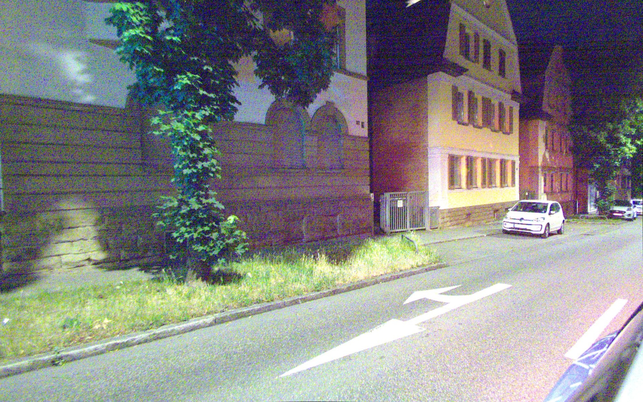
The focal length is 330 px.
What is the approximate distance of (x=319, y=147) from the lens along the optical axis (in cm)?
1018

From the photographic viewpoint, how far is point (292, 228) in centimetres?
946

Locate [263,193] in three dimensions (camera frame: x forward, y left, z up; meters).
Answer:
(8.77, 1.43, 0.08)

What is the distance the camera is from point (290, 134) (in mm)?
9486

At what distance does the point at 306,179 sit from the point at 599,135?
22.2 m

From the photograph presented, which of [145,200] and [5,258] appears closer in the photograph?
[5,258]

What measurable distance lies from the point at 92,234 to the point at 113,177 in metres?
1.11

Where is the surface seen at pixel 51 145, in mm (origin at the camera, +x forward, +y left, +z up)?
(5932, 4738, 880)

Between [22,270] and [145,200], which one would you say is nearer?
[22,270]

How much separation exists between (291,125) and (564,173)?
26908mm

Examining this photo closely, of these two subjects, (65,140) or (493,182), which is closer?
(65,140)

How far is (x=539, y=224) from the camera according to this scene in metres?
13.1

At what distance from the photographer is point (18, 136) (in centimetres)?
565

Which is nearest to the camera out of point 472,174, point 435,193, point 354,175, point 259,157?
point 259,157

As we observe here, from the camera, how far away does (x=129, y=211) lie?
6718 millimetres

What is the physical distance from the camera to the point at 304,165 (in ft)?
32.2

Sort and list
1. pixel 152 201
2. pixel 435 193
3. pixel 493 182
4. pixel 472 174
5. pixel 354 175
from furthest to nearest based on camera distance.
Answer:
pixel 493 182 > pixel 472 174 > pixel 435 193 > pixel 354 175 > pixel 152 201

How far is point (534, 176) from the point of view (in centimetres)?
2342

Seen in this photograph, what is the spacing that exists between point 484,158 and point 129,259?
1656 centimetres

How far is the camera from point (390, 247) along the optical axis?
25.8 ft

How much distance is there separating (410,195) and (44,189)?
13.7 metres

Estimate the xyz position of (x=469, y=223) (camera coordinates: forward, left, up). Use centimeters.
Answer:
(1623, -745, -123)

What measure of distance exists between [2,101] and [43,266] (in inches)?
109
